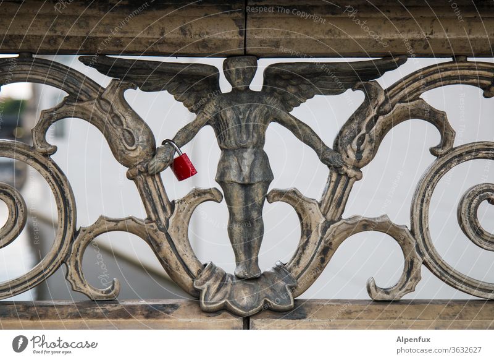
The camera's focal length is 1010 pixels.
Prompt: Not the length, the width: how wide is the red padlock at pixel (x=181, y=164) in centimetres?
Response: about 3 cm

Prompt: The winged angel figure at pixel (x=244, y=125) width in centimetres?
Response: about 48 cm

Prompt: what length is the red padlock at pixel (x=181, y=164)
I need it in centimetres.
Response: about 7 cm

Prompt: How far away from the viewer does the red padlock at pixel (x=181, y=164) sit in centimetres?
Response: about 167 cm

